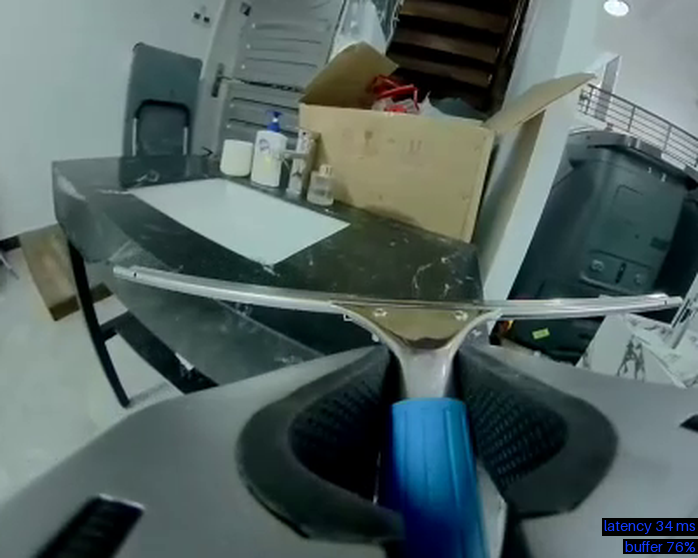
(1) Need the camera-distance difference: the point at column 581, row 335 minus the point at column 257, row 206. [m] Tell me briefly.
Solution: Approximately 0.258 m.
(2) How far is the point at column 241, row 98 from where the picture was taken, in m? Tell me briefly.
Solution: It's about 1.019 m away.
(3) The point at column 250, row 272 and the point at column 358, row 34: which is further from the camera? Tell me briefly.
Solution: The point at column 358, row 34 lies farther out.
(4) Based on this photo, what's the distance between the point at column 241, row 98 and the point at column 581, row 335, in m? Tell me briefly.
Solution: Around 1.825 m, point to point.
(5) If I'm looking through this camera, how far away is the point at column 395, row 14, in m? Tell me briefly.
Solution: The point at column 395, row 14 sits about 0.970 m away.
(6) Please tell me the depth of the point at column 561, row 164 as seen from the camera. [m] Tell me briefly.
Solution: Maybe 0.790 m.
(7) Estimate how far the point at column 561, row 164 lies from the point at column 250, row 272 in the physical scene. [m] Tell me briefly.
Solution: Around 1.178 m, point to point.
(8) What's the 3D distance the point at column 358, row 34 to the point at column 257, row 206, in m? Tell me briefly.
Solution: Straight line: 0.927 m.
